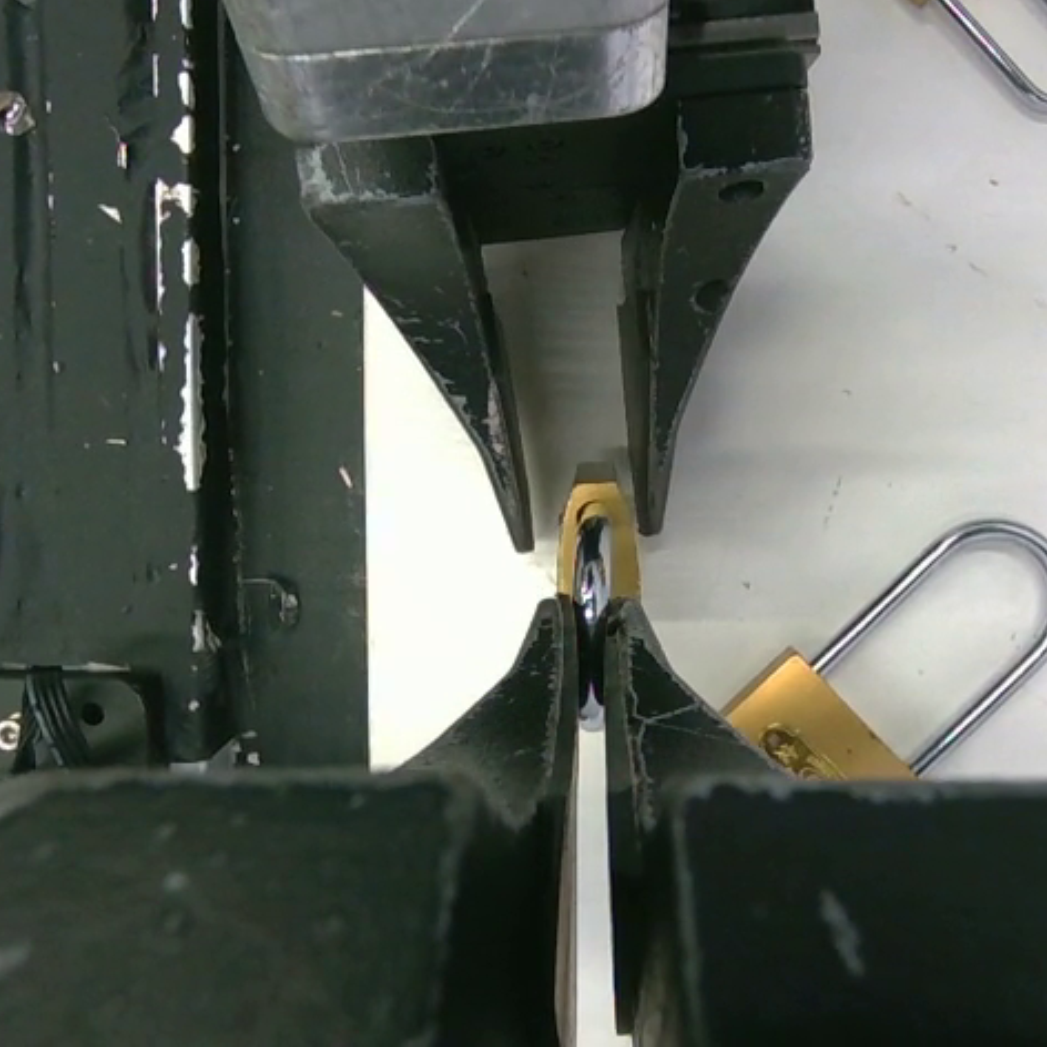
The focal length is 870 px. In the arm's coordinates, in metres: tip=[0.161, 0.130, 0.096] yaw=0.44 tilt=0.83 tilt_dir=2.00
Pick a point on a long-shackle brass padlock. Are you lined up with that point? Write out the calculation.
Long-shackle brass padlock: pixel (788, 713)
Going straight down, the gripper lands at: (594, 559)
Error right in the image ≈ 0.051 m
Error up in the image ≈ -0.040 m
Image right, in the arm's axes = (cos(yaw), sin(yaw)) = (cos(0.44), sin(0.44)) = (0.905, 0.426)
Image up, in the arm's axes = (-sin(yaw), cos(yaw)) = (-0.426, 0.905)
Move = error right * image right + error up * image up = 0.051 * (0.905, 0.426) + (-0.040) * (-0.426, 0.905) = (0.063, -0.014) m
New position = tip + move = (0.161, 0.130) + (0.063, -0.014) = (0.224, 0.116) m
Length of the move = sqrt(0.063^2 + (-0.014)^2) = 0.065 m
Lined up (within 0.02 m)? 0.065 >= 0.02, so no
